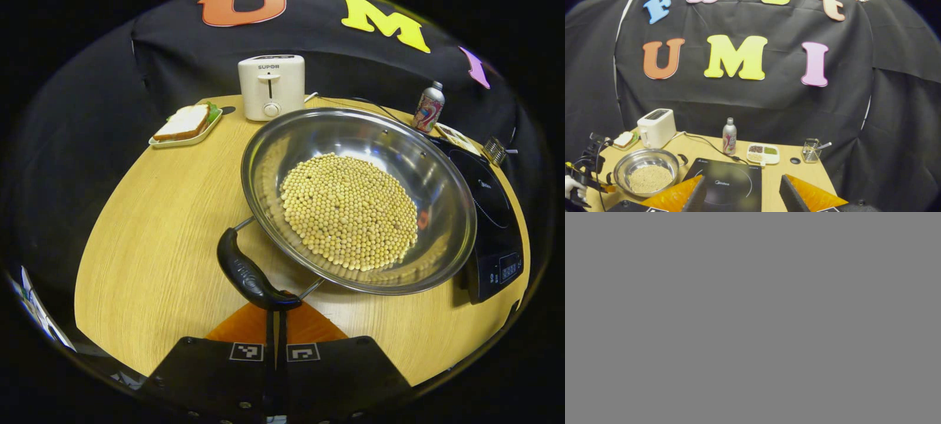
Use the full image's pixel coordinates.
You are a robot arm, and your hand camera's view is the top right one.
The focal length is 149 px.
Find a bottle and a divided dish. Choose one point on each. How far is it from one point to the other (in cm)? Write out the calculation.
Bottle: pixel (729, 136), depth ≈ 65.6 cm
Divided dish: pixel (762, 153), depth ≈ 70.6 cm
Difference across the image ≈ 18.7 cm
Depth difference = 70.6 - 65.6 = 5.0 cm
Distance = sqrt(difference across the image^2 + depth difference^2) = sqrt(18.7^2 + 5.0^2) = 19.4 cm
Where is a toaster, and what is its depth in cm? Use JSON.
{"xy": [656, 128], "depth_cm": 63.9}
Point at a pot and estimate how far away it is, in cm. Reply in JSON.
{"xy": [622, 171], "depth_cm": 39.5}
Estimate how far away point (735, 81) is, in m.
0.826
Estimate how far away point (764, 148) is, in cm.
74.7
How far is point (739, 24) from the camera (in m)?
0.717
